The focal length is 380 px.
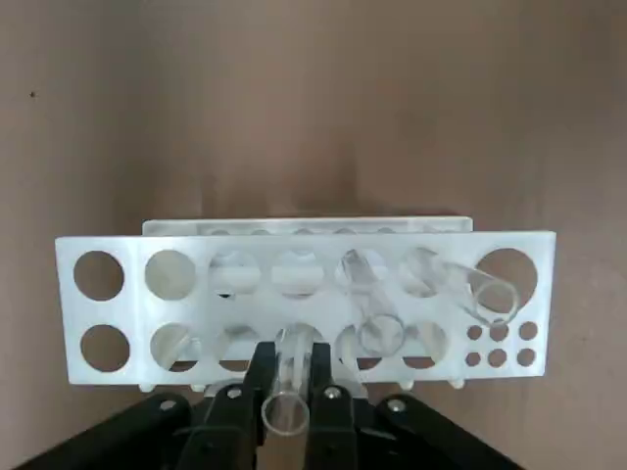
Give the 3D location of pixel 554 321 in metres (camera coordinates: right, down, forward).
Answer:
(0.173, 0.059, 0.273)

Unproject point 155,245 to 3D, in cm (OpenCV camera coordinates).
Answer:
(-7.0, 0.2, 16.6)

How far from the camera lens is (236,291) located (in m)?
0.172

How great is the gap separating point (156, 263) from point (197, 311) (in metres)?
0.028

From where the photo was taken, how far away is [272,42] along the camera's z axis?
0.803 ft

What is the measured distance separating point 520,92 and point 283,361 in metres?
0.234

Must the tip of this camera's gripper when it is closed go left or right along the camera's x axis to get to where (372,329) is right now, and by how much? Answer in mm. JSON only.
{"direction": "right", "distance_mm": 34}

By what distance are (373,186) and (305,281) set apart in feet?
0.346

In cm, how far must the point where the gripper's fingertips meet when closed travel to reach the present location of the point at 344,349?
2.7

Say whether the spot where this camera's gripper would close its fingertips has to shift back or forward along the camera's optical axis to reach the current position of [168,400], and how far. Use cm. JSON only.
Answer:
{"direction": "back", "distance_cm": 5.1}

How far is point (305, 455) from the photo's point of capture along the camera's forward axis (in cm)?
7.6

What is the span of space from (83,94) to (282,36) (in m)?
0.136

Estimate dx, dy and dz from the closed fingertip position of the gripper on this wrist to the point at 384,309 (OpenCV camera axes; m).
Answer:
(0.038, -0.020, 0.009)

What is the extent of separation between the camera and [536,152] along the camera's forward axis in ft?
0.839

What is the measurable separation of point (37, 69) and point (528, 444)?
0.436 metres

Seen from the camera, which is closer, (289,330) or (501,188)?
(289,330)

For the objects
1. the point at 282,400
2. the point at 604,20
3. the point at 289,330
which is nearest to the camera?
the point at 282,400

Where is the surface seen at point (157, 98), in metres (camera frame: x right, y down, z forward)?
(-0.104, -0.094, 0.249)

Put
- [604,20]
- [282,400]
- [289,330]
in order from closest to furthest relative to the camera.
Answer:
[282,400] < [289,330] < [604,20]

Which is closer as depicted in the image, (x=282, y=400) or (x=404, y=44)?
(x=282, y=400)

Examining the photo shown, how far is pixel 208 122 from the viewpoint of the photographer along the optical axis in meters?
0.251

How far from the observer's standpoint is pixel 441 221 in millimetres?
255

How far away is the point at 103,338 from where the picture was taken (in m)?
0.271

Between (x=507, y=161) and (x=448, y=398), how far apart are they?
17.6 cm

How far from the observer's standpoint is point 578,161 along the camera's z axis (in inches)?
10.12

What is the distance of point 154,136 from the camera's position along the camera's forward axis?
0.828ft

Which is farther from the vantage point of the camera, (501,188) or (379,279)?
(501,188)
